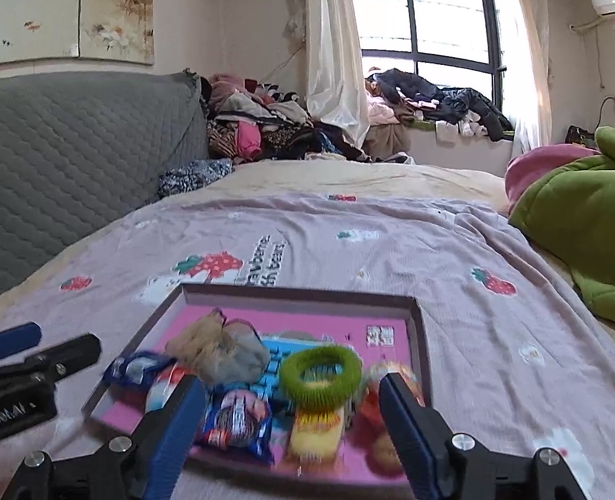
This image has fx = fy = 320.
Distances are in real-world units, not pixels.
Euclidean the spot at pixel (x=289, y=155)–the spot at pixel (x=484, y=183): 106cm
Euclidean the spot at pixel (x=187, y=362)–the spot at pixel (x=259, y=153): 153cm
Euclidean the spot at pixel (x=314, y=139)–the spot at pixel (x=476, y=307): 162cm
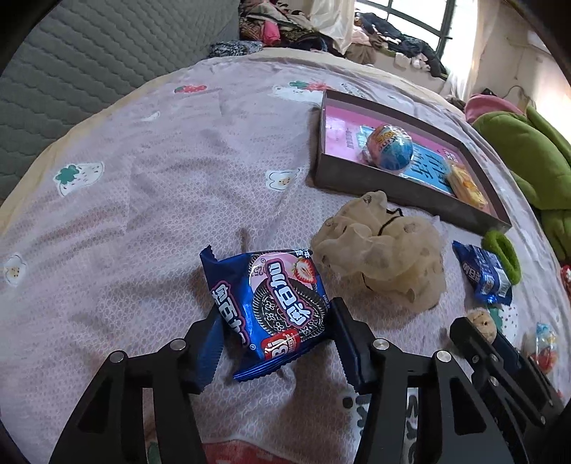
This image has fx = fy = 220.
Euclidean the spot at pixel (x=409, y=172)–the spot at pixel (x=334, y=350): 24cm
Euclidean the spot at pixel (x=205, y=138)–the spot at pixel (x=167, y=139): 5cm
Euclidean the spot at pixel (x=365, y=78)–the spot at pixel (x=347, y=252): 73cm
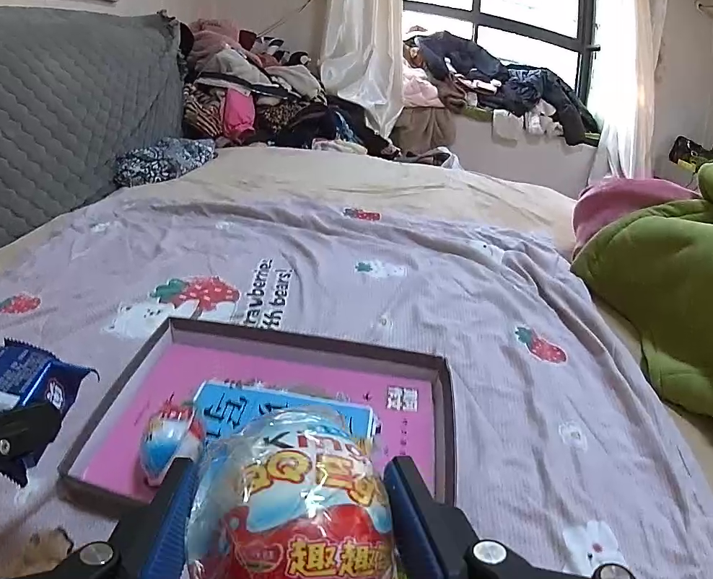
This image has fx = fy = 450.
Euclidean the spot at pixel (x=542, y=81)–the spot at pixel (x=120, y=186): 251cm
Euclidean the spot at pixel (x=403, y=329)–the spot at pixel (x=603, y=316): 36cm
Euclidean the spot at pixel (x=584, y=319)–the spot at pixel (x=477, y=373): 22cm
